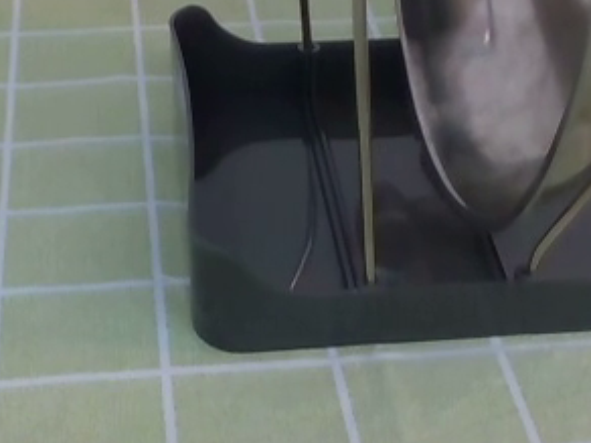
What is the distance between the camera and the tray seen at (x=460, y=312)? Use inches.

14.4 inches.

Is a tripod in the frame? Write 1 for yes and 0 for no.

0

